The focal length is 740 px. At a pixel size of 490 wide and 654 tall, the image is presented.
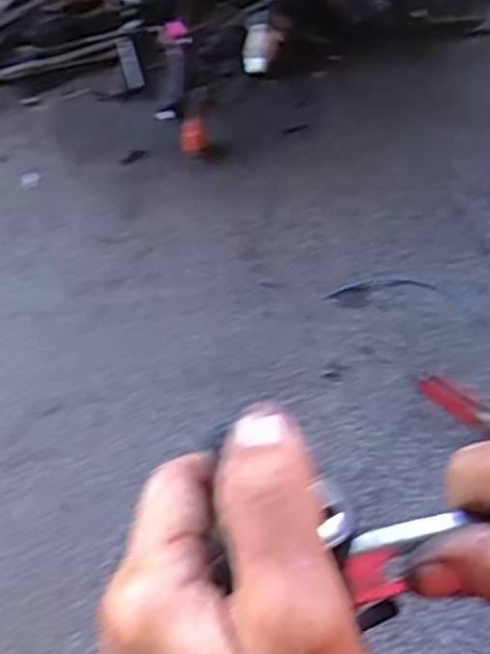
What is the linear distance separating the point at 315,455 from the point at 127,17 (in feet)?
1.92

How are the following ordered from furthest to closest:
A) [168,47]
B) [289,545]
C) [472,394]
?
[168,47], [472,394], [289,545]

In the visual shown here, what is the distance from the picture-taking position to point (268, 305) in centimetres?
78.5

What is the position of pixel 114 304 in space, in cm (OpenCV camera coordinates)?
(-14.3, -2.5, 82.4)

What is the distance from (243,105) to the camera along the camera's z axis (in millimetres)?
874

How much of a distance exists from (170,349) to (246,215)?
168 mm

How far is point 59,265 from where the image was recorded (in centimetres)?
85.0

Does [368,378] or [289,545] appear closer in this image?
[289,545]

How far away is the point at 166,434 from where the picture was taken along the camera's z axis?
2.506 feet

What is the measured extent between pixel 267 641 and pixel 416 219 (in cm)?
68.0

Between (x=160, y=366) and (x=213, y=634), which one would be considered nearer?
(x=213, y=634)

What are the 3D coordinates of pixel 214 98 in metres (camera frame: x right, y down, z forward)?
(-0.037, -0.276, 0.894)

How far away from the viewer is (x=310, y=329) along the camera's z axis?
0.77 meters

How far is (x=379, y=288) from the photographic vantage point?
78.3 cm

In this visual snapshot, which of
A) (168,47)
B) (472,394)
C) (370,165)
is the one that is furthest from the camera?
(168,47)

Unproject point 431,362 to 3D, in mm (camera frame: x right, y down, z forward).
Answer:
(192, 37, 747)

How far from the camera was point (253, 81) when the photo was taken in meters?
0.90

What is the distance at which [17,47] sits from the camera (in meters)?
0.93

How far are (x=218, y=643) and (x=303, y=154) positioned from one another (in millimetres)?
710

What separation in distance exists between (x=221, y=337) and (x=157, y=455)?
0.451 feet

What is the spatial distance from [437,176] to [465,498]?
0.64 meters

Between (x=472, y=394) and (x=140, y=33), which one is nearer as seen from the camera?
(x=472, y=394)

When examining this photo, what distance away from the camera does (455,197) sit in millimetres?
785
